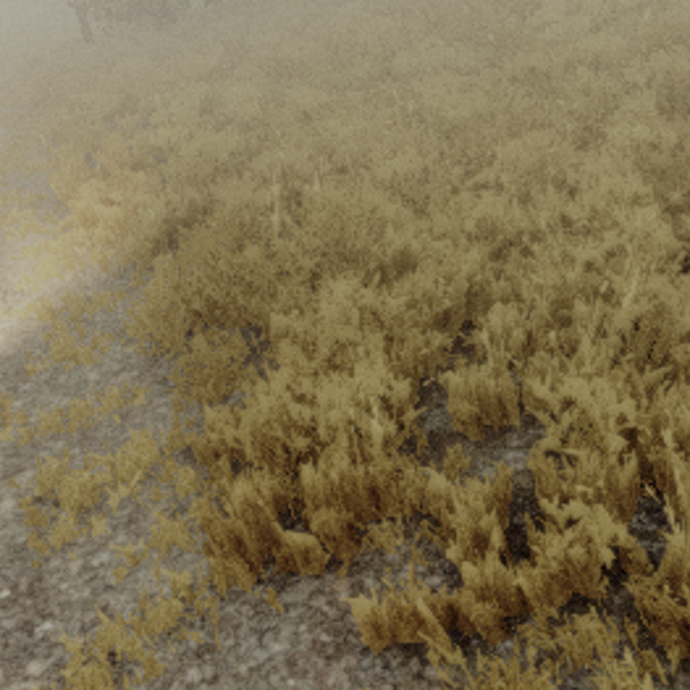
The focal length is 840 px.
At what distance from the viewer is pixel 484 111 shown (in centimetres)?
821

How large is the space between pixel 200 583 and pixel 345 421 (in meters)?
1.03

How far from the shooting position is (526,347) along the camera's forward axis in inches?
209

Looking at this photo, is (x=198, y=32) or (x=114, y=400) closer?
(x=114, y=400)

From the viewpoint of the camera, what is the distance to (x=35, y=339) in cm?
685

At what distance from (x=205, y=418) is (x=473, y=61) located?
7.28 meters

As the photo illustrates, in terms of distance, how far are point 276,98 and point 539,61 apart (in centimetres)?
380

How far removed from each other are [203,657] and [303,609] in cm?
46

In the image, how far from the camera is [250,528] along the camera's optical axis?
4.07 m

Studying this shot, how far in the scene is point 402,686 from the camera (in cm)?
353

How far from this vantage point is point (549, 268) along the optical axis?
5471 mm

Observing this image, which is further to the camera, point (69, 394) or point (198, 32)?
point (198, 32)

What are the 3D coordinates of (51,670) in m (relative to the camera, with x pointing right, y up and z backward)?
(-1.32, -1.42, -3.84)

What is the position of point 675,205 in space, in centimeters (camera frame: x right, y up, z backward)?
(218, 100, -626)

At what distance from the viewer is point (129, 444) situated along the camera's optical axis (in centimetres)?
498

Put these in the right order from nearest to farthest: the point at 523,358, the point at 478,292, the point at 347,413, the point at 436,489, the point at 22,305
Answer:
the point at 436,489
the point at 347,413
the point at 523,358
the point at 478,292
the point at 22,305

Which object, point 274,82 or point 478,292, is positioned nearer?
point 478,292

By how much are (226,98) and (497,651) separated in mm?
9402

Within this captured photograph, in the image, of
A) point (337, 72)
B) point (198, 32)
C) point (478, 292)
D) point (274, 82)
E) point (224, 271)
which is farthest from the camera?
point (198, 32)

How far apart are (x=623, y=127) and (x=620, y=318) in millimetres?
2618

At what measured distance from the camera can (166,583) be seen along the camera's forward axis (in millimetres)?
4178

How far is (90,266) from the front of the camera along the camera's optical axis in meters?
8.05

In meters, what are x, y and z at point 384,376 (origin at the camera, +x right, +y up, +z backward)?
(0.17, -0.13, -4.56)
